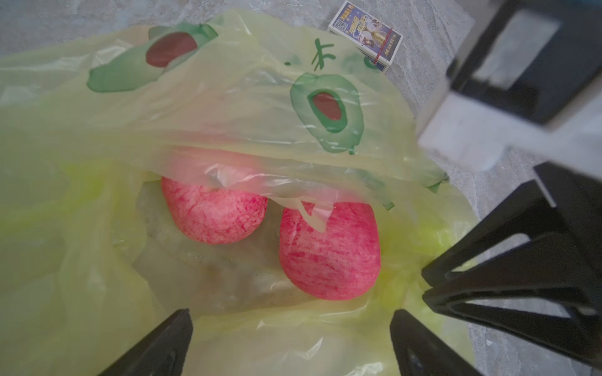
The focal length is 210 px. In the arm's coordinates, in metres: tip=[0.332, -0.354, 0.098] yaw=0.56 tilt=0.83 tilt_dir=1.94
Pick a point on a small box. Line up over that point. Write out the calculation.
Small box: pixel (364, 42)
Going straight down, the gripper lands at: (273, 298)
Error right in the picture ~ 0.105 m
Error up in the picture ~ 0.273 m
Picture right, in the arm's axes = (cos(yaw), sin(yaw)) = (cos(0.56), sin(0.56)) = (0.847, 0.531)
Picture up, in the arm's axes = (-sin(yaw), cos(yaw)) = (-0.531, 0.847)
Move = error right * picture right + error up * picture up = 0.105 * (0.847, 0.531) + 0.273 * (-0.531, 0.847) = (-0.056, 0.287) m
New position = tip + move = (0.332, -0.354) + (-0.056, 0.287) = (0.276, -0.067) m
Length of the move = sqrt((-0.056)**2 + 0.287**2) = 0.292 m
Lined up already (within 0.02 m)? 0.292 >= 0.02, so no
